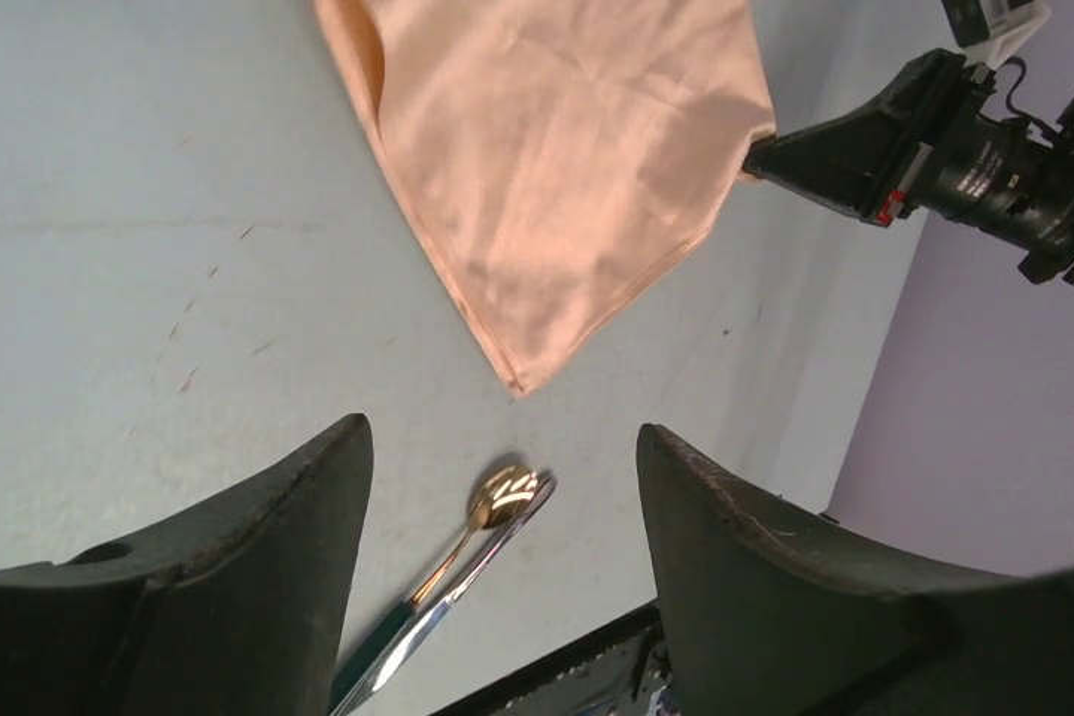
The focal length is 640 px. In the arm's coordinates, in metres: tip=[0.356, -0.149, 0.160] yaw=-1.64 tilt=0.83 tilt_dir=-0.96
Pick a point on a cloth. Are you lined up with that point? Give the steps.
Cloth: pixel (564, 115)
Where the gripper would land if lowered straight down: (262, 295)
Offset right in the image ≈ 0.161 m
Offset up in the image ≈ 0.063 m
Image right, in the arm's axes = (cos(yaw), sin(yaw)) = (cos(-1.64), sin(-1.64)) = (-0.069, -0.998)
Image up, in the arm's axes = (-sin(yaw), cos(yaw)) = (0.998, -0.069)
Move = offset right · image right + offset up · image up = 0.161 · (-0.069, -0.998) + 0.063 · (0.998, -0.069) = (0.052, -0.165) m
Goal = tip + move = (0.356, -0.149) + (0.052, -0.165) = (0.408, -0.314) m
Distance to move = √(0.052² + (-0.165)²) = 0.173 m
Lined up (within 0.02 m)? 0.173 ≥ 0.02, so no
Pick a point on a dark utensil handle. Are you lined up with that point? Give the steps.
Dark utensil handle: pixel (393, 622)
Where the gripper would land if lowered straight down: (262, 295)
Offset right in the image ≈ 0.043 m
Offset up in the image ≈ -0.201 m
Image right, in the arm's axes = (cos(yaw), sin(yaw)) = (cos(-1.64), sin(-1.64)) = (-0.069, -0.998)
Image up, in the arm's axes = (-sin(yaw), cos(yaw)) = (0.998, -0.069)
Move = offset right · image right + offset up · image up = 0.043 · (-0.069, -0.998) + (-0.201) · (0.998, -0.069) = (-0.204, -0.029) m
Goal = tip + move = (0.356, -0.149) + (-0.204, -0.029) = (0.152, -0.178) m
Distance to move = √((-0.204)² + (-0.029)²) = 0.206 m
Lined up (within 0.02 m)? 0.206 ≥ 0.02, so no
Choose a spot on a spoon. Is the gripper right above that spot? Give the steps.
Spoon: pixel (503, 495)
Where the gripper would land if lowered straight down: (262, 295)
Offset right in the image ≈ 0.119 m
Offset up in the image ≈ -0.147 m
Image right, in the arm's axes = (cos(yaw), sin(yaw)) = (cos(-1.64), sin(-1.64)) = (-0.069, -0.998)
Image up, in the arm's axes = (-sin(yaw), cos(yaw)) = (0.998, -0.069)
Move = offset right · image right + offset up · image up = 0.119 · (-0.069, -0.998) + (-0.147) · (0.998, -0.069) = (-0.155, -0.109) m
Goal = tip + move = (0.356, -0.149) + (-0.155, -0.109) = (0.201, -0.258) m
Distance to move = √((-0.155)² + (-0.109)²) = 0.189 m
Lined up (within 0.02 m)? 0.189 ≥ 0.02, so no
